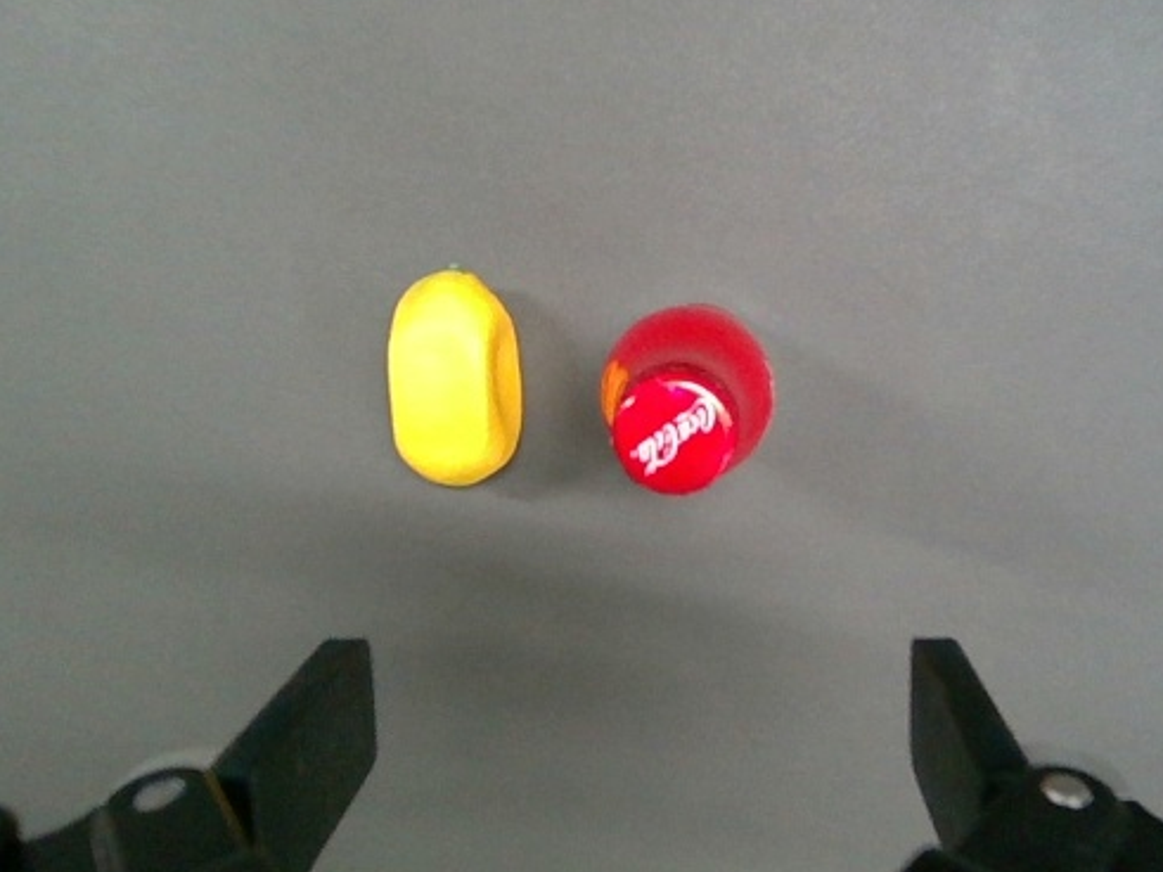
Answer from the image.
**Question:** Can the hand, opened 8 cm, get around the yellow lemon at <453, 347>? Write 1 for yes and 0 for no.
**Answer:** 1

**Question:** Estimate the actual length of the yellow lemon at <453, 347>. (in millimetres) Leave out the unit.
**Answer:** 78

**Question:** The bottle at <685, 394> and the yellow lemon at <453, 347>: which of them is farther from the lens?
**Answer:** yellow lemon

